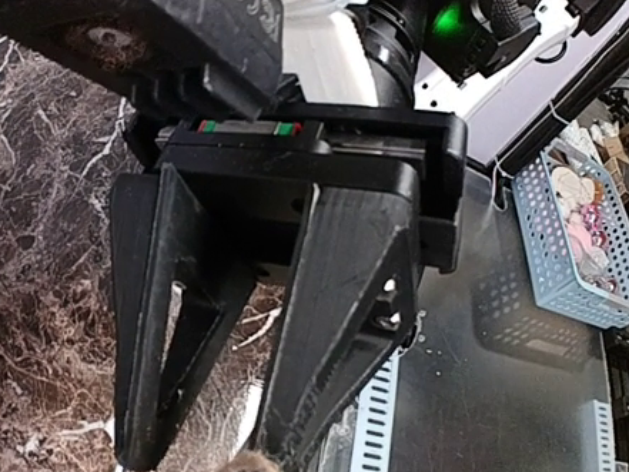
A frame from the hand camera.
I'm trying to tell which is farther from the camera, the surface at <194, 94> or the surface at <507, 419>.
The surface at <507, 419>
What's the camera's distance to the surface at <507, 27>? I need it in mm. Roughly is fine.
188 mm
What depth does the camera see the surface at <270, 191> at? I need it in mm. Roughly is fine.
122 mm
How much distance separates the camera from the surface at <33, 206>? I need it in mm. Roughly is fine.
396 mm
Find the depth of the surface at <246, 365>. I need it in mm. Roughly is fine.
408 mm
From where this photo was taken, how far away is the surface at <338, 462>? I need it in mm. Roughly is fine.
391 mm
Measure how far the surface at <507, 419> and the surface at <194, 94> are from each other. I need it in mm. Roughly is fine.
518 mm
